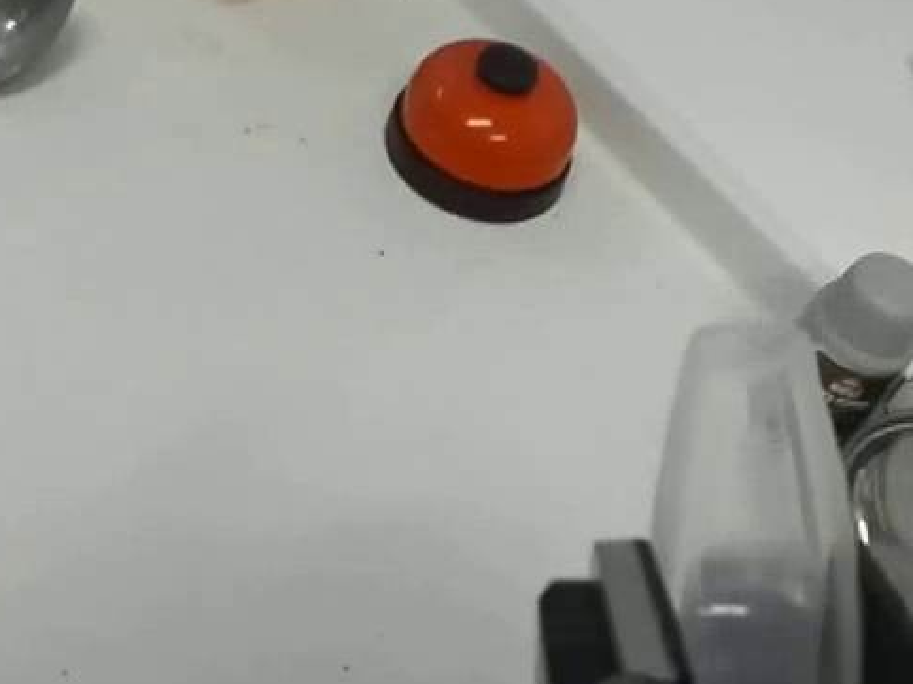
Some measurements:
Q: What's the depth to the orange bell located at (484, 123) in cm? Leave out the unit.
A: 47.9
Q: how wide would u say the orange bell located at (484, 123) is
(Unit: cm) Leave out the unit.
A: 6.5
